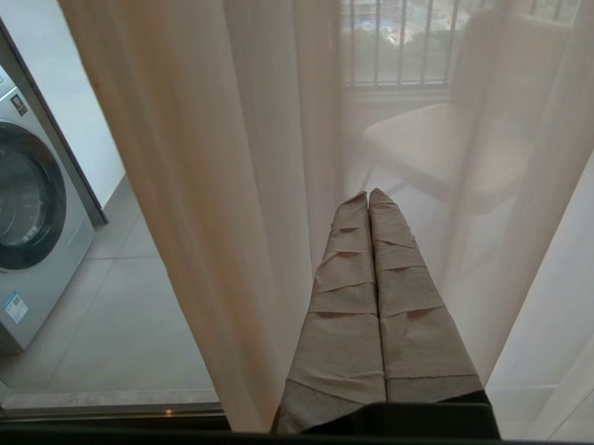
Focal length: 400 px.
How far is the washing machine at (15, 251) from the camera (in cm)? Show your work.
Real size ≈ 83.4 cm
Endpoints: (15, 86), (15, 351)
Apparent size = 351 - 86 = 265 px
Distance from the camera = focal length * real size / apparent size = 400 * 83.4 / 265 = 125.9 cm
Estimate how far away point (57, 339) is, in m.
1.349
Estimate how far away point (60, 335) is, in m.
1.356
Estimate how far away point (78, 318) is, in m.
1.401
